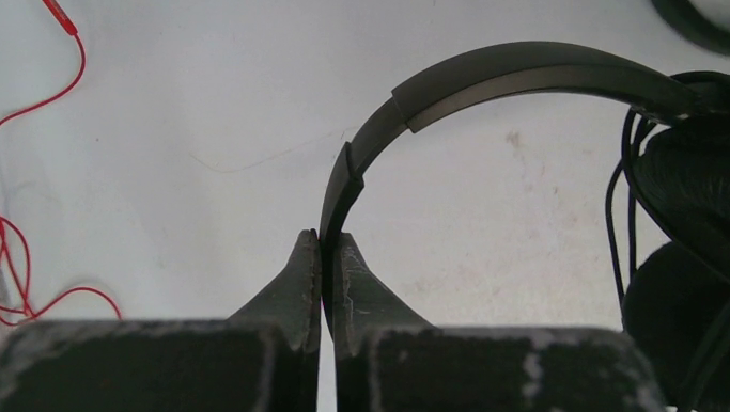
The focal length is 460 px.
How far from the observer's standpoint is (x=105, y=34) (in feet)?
1.299

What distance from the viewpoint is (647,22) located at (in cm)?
35.1

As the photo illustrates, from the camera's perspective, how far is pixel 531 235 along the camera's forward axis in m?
0.378

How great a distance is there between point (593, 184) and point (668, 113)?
0.875 feet

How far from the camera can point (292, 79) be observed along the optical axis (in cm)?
38.3

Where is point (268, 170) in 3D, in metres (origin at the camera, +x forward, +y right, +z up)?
(0.395, -0.084, 0.031)

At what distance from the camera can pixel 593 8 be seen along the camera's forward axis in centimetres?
35.3

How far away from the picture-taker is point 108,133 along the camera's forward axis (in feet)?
1.334

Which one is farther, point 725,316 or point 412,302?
point 412,302

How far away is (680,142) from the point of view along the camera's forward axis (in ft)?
0.436

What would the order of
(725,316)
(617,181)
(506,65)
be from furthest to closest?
(617,181), (725,316), (506,65)

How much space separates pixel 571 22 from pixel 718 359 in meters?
0.279

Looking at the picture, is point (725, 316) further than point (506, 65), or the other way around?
point (725, 316)

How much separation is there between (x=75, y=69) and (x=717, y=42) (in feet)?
1.694

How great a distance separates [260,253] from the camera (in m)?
0.405

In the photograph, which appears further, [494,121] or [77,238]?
[77,238]

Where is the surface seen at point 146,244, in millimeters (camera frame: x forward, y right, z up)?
(415, -203, -36)

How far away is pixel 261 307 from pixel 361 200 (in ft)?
1.002

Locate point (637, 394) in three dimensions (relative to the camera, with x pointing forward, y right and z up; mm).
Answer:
(33, 19, -13)

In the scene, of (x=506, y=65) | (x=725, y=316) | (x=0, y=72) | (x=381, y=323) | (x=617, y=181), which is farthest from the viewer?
(x=0, y=72)

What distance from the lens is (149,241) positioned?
1.360ft

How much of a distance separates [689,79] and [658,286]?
0.272ft

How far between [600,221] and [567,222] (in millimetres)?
25
